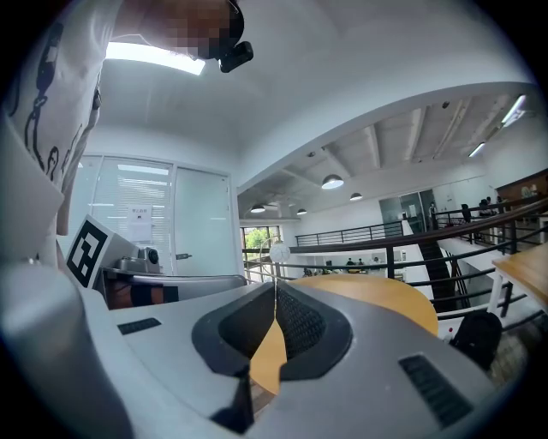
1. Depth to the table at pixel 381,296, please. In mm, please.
527
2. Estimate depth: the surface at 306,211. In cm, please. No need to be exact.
618
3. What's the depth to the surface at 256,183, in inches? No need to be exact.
88
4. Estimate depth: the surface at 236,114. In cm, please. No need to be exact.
201
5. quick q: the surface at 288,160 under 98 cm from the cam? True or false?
False.
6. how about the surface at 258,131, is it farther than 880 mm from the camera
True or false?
True.
